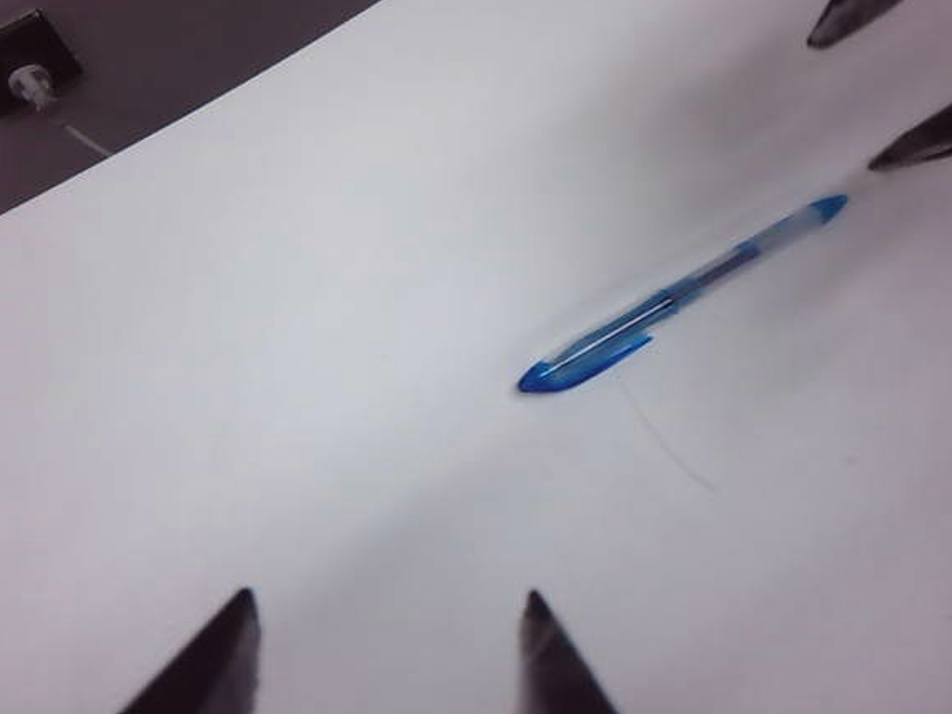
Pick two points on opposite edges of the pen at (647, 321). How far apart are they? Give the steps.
Real size ≈ 14.9 cm
Opposite edges: (528, 392), (844, 204)
Size in the image = √((844 - 528)² + (392 - 204)²) = 368 px
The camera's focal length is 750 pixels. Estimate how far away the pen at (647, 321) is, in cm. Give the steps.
Depth = focal length × real size / size in the image = 750 × 14.9 / 368 = 30.4 cm
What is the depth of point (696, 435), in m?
0.27
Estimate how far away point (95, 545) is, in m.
0.25
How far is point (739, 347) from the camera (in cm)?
28.2
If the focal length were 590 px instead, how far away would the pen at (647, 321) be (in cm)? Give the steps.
Depth = focal length × real size / size in the image = 590 × 14.9 / 368 = 23.9 cm
